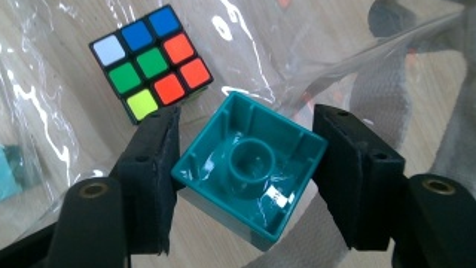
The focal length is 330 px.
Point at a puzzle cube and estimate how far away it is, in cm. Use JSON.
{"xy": [150, 63], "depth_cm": 19.4}
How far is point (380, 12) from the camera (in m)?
0.298
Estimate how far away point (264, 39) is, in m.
0.272
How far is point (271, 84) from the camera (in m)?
0.269
